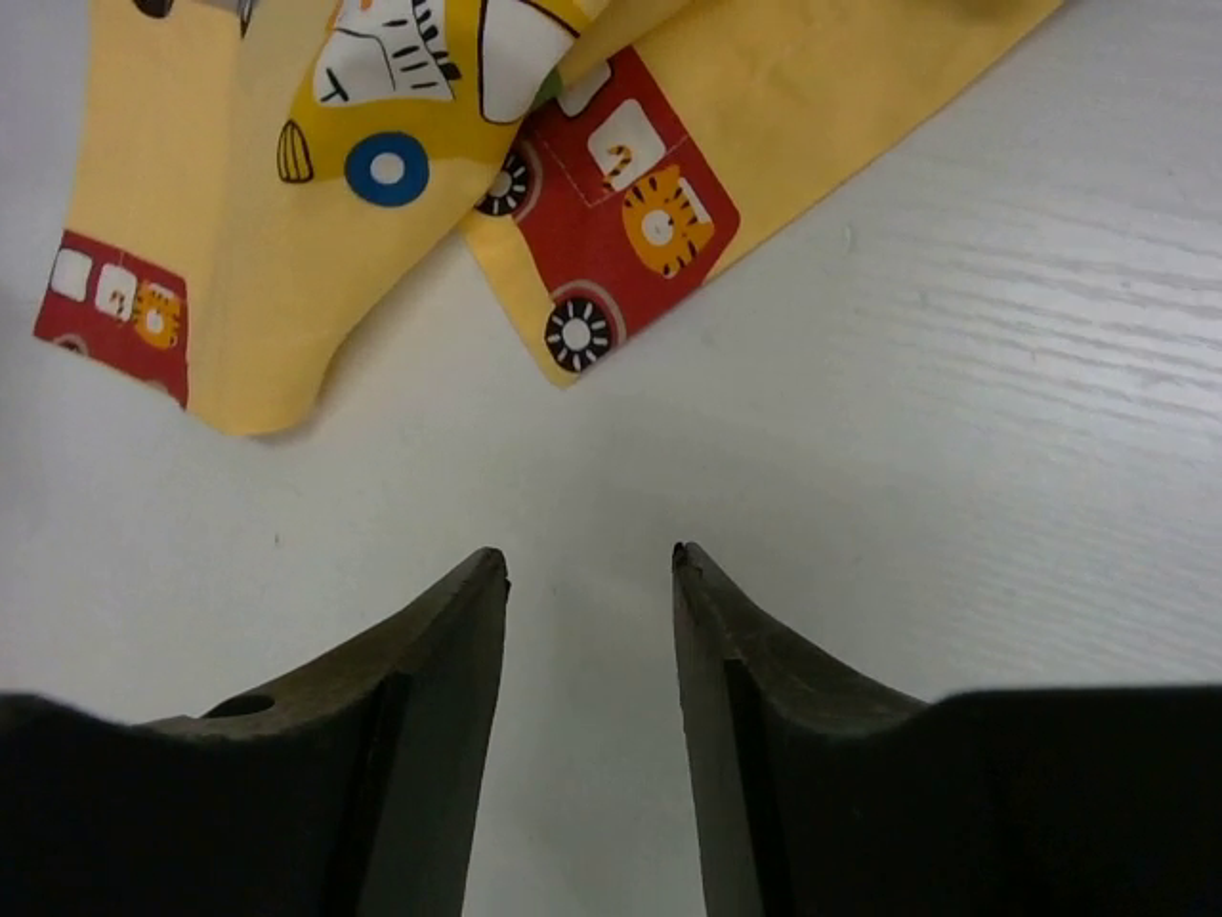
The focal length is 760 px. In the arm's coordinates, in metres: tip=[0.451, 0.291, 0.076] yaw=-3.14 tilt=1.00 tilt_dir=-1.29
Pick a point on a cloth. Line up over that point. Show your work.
Cloth: at (281, 151)
Spot straight below the gripper: (656, 552)
Offset right in the image ≈ -0.065 m
Offset up in the image ≈ 0.089 m
Image right, in the arm's axes = (cos(yaw), sin(yaw)) = (cos(-3.14), sin(-3.14)) = (-1.000, -0.002)
Image up, in the arm's axes = (-sin(yaw), cos(yaw)) = (0.002, -1.000)
Move = offset right × image right + offset up × image up = -0.065 × (-1.000, -0.002) + 0.089 × (0.002, -1.000) = (0.065, -0.089) m
Goal = tip + move = (0.451, 0.291) + (0.065, -0.089) = (0.516, 0.202) m
Distance to move = √(0.065² + (-0.089)²) = 0.110 m
Lined up to begin with (within 0.02 m)? 0.110 ≥ 0.02, so no
